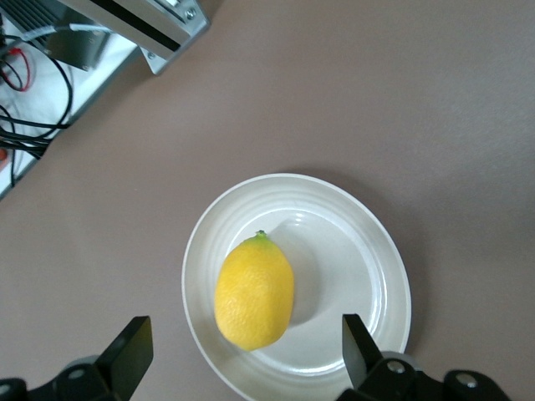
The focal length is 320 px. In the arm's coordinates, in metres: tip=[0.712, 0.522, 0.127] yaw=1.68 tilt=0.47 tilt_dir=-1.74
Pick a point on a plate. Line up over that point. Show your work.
Plate: at (343, 255)
Where the gripper would land: (317, 273)
Error right in the image: about 0.022 m
Error up in the image: about 0.017 m
Image right, in the arm's axes = (cos(yaw), sin(yaw)) = (cos(1.68), sin(1.68)) = (-0.109, 0.994)
Image up, in the arm's axes = (-sin(yaw), cos(yaw)) = (-0.994, -0.109)
Move = error right * image right + error up * image up = 0.022 * (-0.109, 0.994) + 0.017 * (-0.994, -0.109) = (-0.019, 0.020) m
New position = tip + move = (0.712, 0.522) + (-0.019, 0.020) = (0.693, 0.542) m
Length of the move = sqrt((-0.019)^2 + 0.020^2) = 0.028 m
Lined up already (within 0.02 m)? 0.028 >= 0.02, so no
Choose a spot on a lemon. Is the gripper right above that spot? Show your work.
Lemon: at (253, 301)
Where the gripper would land: (317, 273)
Error right in the image: about -0.029 m
Error up in the image: about -0.011 m
Image right, in the arm's axes = (cos(yaw), sin(yaw)) = (cos(1.68), sin(1.68)) = (-0.109, 0.994)
Image up, in the arm's axes = (-sin(yaw), cos(yaw)) = (-0.994, -0.109)
Move = error right * image right + error up * image up = -0.029 * (-0.109, 0.994) + (-0.011) * (-0.994, -0.109) = (0.014, -0.028) m
New position = tip + move = (0.712, 0.522) + (0.014, -0.028) = (0.726, 0.494) m
Length of the move = sqrt(0.014^2 + (-0.028)^2) = 0.031 m
Lined up (within 0.02 m)? 0.031 >= 0.02, so no
